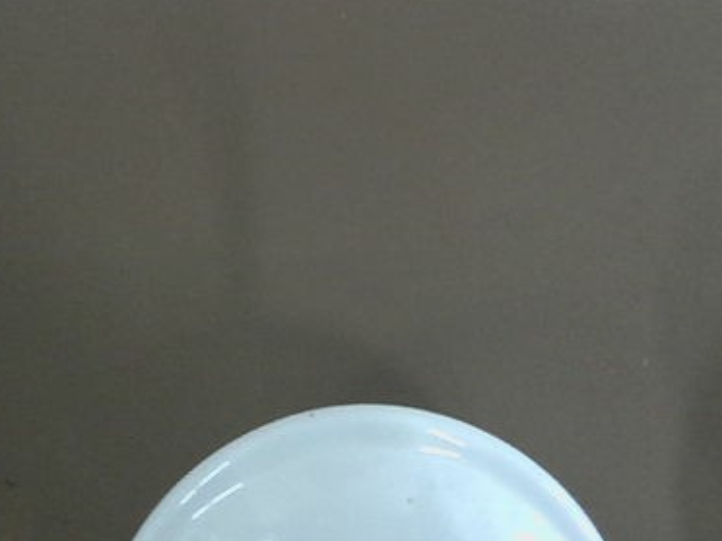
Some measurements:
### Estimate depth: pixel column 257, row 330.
8.8 inches from the camera.

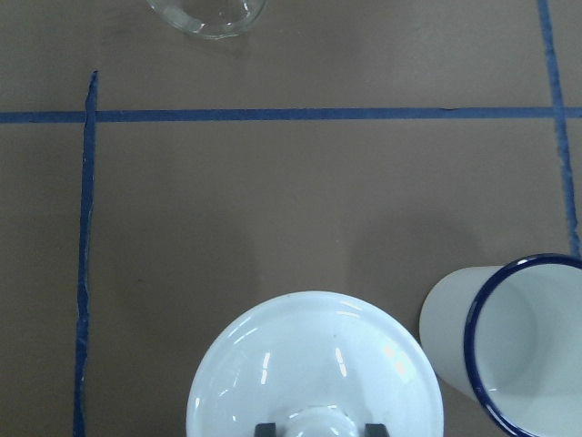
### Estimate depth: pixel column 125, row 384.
12.7 inches from the camera.

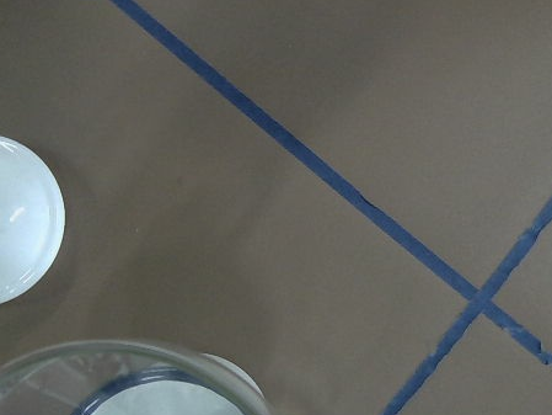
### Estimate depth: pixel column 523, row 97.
15.0 inches from the camera.

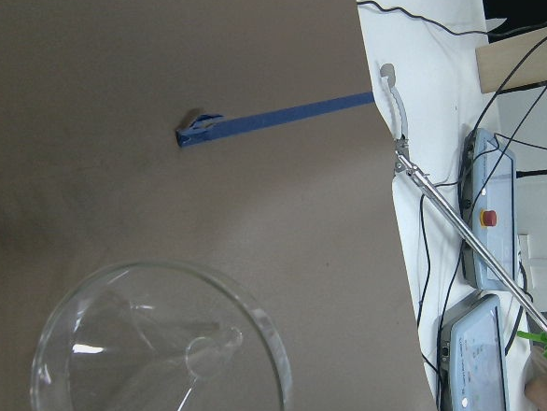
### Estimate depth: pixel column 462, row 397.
27.1 inches from the camera.

